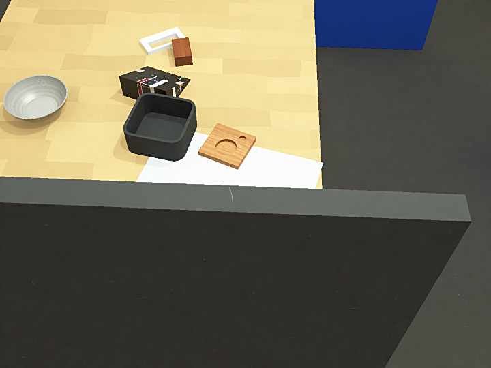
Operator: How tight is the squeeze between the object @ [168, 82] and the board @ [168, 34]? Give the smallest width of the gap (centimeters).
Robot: 4
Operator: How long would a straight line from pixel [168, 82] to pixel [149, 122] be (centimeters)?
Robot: 10
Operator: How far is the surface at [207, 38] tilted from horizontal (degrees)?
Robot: 0
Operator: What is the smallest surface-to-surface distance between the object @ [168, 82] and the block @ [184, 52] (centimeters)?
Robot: 2
